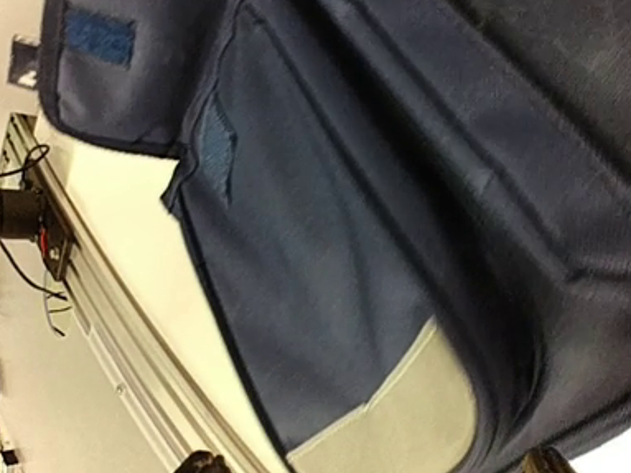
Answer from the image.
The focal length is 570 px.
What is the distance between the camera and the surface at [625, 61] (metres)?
Roughly 0.097 metres
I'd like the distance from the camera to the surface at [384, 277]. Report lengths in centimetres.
Roughly 14.3 centimetres
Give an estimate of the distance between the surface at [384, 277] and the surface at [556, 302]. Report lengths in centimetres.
Roughly 4.5 centimetres
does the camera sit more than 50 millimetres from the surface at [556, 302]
Yes
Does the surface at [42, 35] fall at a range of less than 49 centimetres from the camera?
Yes
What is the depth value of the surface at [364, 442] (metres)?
Roughly 0.167 metres
